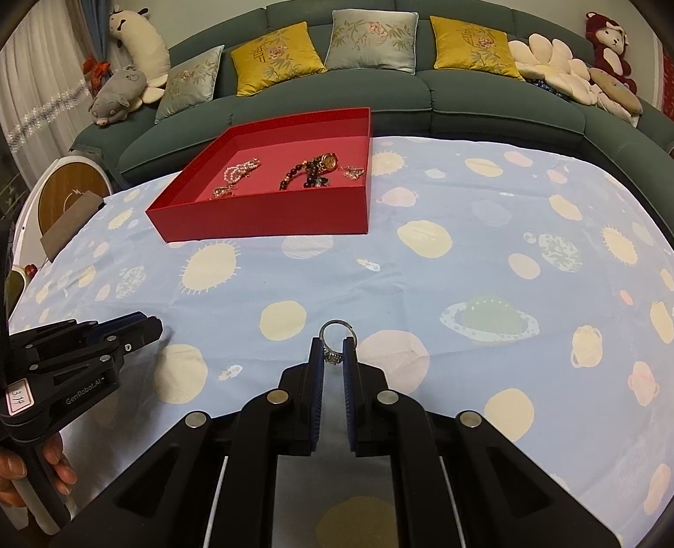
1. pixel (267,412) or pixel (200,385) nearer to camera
pixel (267,412)
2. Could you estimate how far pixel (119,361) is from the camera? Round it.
4 inches
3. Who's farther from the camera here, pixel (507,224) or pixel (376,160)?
pixel (376,160)
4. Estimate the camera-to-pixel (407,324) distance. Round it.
7 inches
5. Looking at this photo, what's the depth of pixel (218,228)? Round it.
10 inches
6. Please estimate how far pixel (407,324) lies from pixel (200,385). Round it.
6 inches
